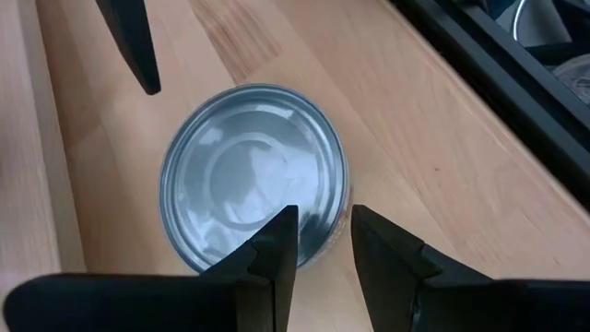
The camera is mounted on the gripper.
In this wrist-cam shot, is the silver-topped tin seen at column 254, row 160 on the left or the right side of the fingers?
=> left
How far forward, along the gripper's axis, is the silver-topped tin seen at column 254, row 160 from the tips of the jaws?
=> 3.0 cm
